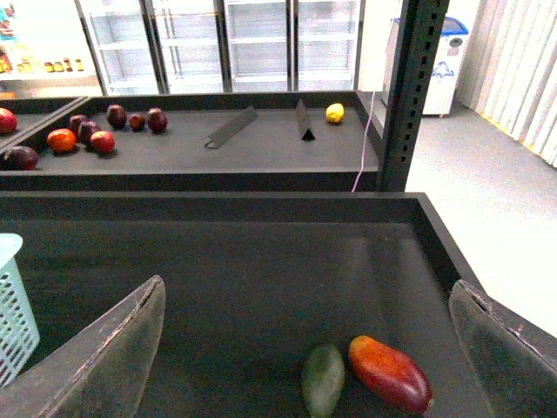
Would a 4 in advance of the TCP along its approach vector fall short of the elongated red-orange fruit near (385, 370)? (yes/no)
Yes.
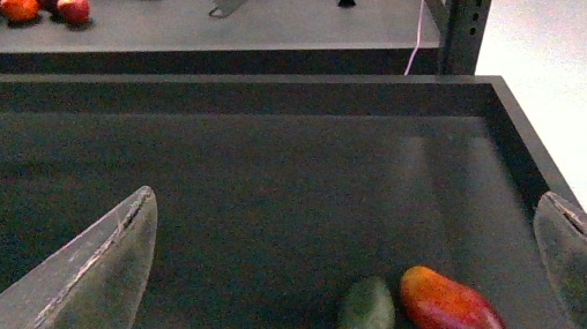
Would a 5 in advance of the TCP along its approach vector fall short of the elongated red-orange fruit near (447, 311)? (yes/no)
Yes.
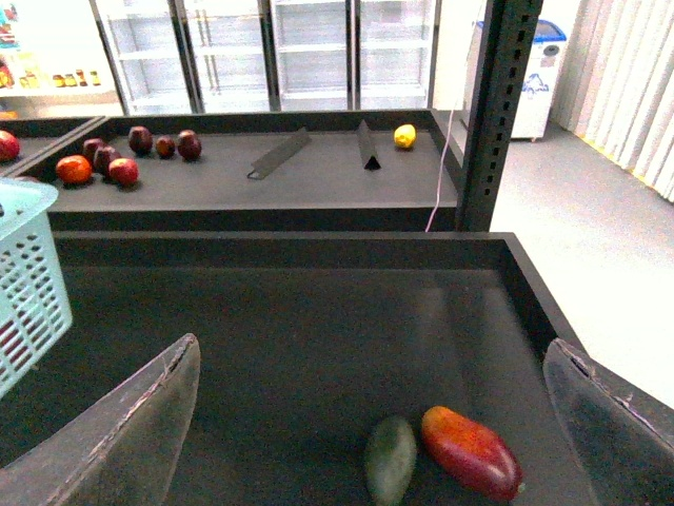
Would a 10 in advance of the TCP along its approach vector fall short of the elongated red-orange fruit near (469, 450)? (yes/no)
No.
